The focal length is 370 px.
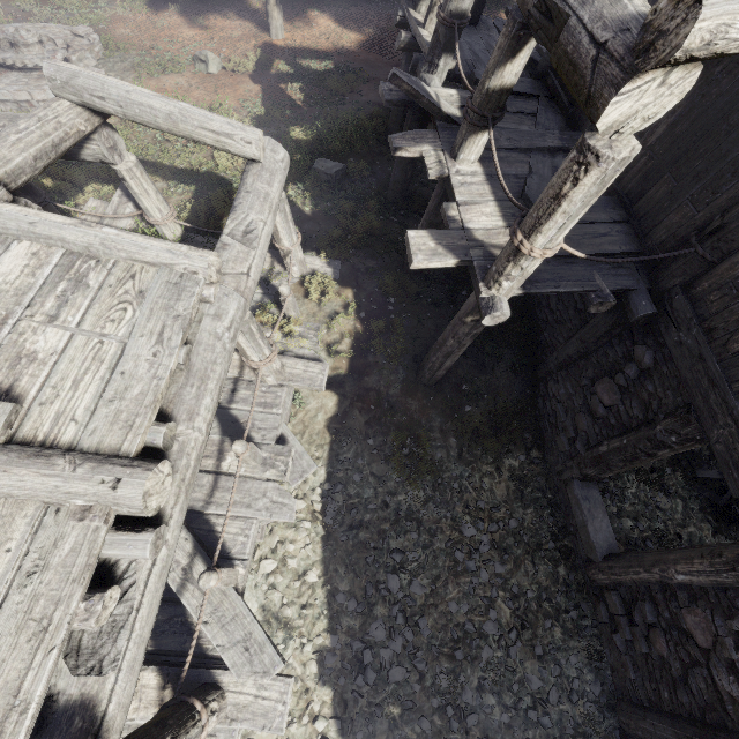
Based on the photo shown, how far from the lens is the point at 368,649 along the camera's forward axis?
5.71 meters

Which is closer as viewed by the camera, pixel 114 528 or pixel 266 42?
pixel 114 528

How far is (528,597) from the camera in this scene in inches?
246

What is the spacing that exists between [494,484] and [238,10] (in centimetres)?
1814

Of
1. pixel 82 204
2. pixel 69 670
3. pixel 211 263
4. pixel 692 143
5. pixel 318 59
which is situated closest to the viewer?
pixel 69 670

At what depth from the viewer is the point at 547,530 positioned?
265 inches

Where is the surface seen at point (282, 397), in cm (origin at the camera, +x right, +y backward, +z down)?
(-143, -606, 46)

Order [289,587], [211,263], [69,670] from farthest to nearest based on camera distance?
[289,587], [211,263], [69,670]

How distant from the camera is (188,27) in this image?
12688 millimetres

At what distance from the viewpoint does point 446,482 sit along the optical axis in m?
6.76

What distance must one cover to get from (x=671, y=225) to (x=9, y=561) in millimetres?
6984

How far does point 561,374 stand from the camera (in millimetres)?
6324

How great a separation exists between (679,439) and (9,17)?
21.0 m

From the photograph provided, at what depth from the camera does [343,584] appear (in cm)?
601

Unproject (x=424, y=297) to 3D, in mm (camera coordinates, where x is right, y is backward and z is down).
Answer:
(1086, -7316, -1429)

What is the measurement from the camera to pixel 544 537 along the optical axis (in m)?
6.65

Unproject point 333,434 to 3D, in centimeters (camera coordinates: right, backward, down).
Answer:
(-66, -670, 118)

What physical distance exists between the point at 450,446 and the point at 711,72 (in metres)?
5.94

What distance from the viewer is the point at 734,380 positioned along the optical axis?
382cm

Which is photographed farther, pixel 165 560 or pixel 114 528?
pixel 165 560

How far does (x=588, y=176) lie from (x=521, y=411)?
471 cm

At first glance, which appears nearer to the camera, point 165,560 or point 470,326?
point 165,560

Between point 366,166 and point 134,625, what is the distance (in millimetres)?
9877
